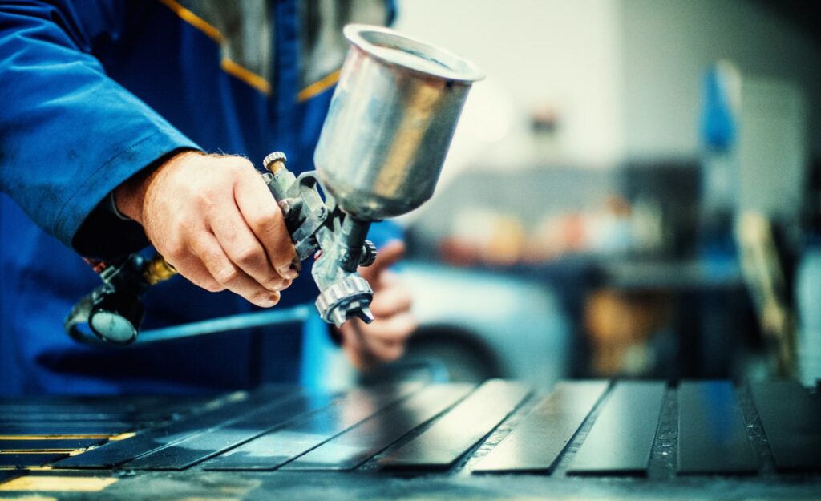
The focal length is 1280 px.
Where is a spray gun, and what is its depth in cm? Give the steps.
Position in the image: (347, 172)
Endpoints: (117, 343), (475, 67)
Size in pixels = √((475 − 117)² + (343 − 67)²) = 452 px
Real size ≈ 27.6 cm
Distance from the camera = focal length × real size / size in pixels = 1280 × 27.6 / 452 = 78.2 cm
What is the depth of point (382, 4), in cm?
128.4
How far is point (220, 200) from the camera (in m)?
0.839
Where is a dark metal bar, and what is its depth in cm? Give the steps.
Position in the image: (167, 433)
Endpoints: (55, 467), (286, 392)
Size in pixels = √((286 − 55)² + (467 − 392)²) = 243 px
Real size ≈ 17.6 cm
Distance from the camera = focal length × real size / size in pixels = 1280 × 17.6 / 243 = 92.7 cm
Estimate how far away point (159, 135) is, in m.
0.871
